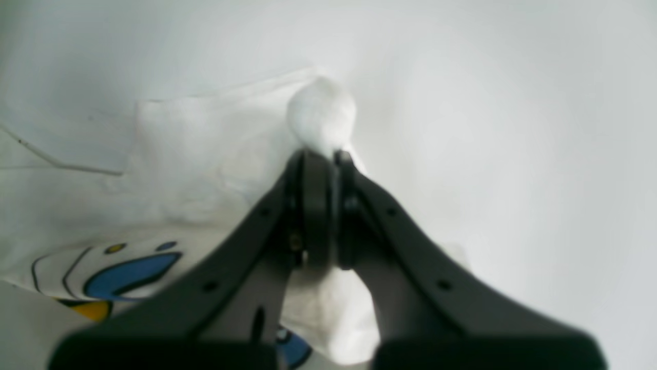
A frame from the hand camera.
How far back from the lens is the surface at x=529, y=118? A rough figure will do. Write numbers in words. Twenty-four centimetres.
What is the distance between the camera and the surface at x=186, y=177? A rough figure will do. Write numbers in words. Twenty centimetres.
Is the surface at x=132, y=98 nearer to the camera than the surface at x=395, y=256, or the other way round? The surface at x=395, y=256.
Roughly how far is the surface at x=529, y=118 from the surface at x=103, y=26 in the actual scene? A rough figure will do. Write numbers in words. Forty centimetres.
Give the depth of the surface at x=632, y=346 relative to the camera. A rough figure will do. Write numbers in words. Twenty centimetres.
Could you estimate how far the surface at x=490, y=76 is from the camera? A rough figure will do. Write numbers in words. Twenty-five centimetres.
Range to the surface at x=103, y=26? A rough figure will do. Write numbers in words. Twenty-six centimetres.
